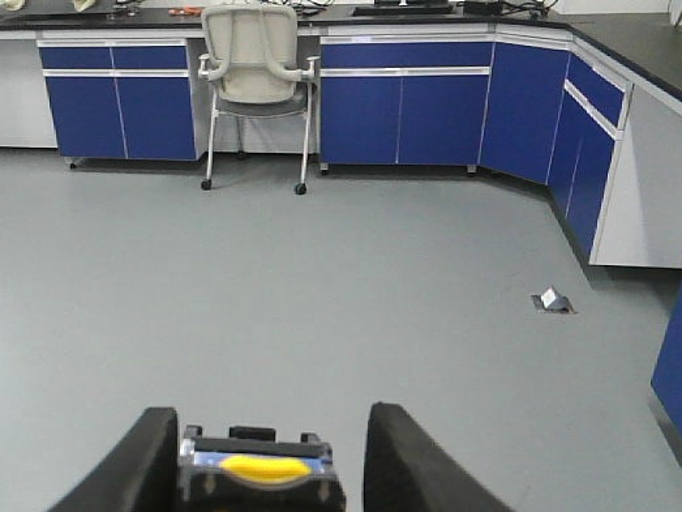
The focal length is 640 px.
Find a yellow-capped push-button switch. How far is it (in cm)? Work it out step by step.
Position in the image: (253, 469)
Edge pixels: (220, 467), (310, 472)
Size in pixels = √((310 - 220)² + (472 - 467)²) = 90 px
Real size ≈ 1.6 cm
Depth = focal length × real size / size in pixels = 640 × 1.6 / 90 = 11.4 cm
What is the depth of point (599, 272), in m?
2.361
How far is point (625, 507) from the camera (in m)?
1.403
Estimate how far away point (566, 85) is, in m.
2.687
